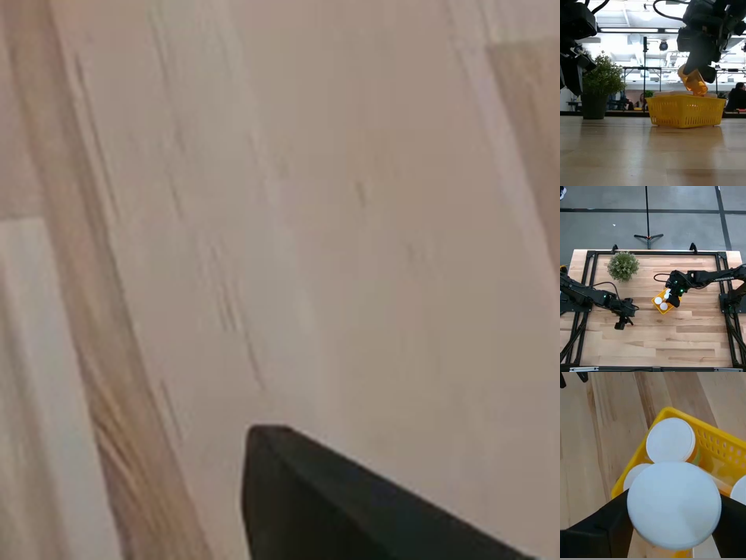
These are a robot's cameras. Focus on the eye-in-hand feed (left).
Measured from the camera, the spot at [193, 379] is 0.18 m away.
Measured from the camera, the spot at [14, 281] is 0.17 m away.
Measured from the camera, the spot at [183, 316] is 0.18 m away.
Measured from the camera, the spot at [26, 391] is 0.16 m away.
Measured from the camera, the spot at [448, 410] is 0.19 m away.
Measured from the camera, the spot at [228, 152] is 0.19 m away.
